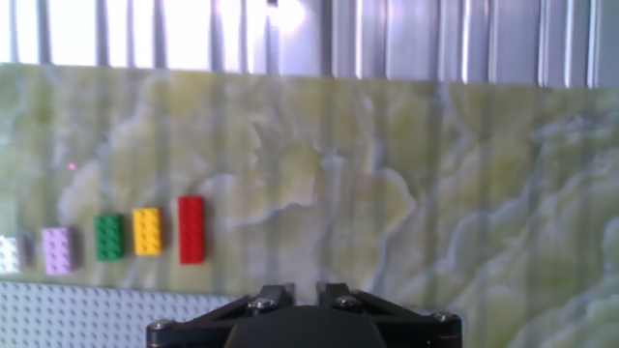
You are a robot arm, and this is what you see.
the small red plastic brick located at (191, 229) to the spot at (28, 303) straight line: 130 millimetres
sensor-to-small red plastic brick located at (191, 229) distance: 315 millimetres
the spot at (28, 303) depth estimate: 317 millimetres
